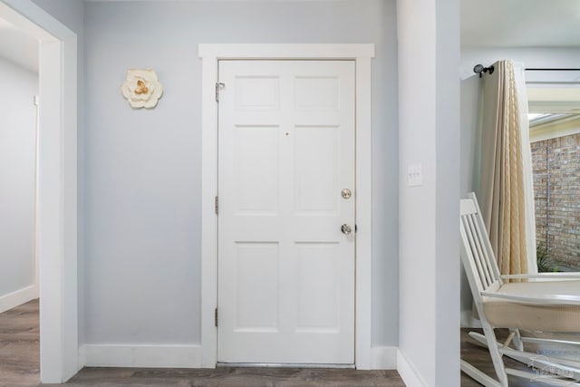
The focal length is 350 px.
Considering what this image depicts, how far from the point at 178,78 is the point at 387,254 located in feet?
5.68

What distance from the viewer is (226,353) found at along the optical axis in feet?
7.23

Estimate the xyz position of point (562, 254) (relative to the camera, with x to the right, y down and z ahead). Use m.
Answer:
(2.44, 0.54, 3.09)

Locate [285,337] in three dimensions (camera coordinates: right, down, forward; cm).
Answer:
(-3, 92, 220)

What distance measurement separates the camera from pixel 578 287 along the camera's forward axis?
1.97 m

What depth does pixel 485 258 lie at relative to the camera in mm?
2260

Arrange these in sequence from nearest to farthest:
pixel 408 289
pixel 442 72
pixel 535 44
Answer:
1. pixel 442 72
2. pixel 408 289
3. pixel 535 44

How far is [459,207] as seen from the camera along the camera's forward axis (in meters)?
1.60

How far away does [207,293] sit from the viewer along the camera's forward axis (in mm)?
2178

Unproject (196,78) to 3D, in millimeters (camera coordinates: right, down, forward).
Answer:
(-595, -730, 2189)

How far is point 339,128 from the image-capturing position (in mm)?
2195

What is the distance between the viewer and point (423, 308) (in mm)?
1763

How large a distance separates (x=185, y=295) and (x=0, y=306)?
7.32ft

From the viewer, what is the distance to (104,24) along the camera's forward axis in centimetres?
220

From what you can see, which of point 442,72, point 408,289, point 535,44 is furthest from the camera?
point 535,44

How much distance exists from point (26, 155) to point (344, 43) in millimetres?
3411

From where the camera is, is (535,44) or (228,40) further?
(535,44)

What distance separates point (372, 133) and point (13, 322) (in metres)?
3.29

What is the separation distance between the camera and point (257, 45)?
2.17 m

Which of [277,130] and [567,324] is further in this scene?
[277,130]

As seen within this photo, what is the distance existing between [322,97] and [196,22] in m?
0.93

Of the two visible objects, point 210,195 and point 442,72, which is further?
point 210,195

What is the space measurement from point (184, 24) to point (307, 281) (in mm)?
1814
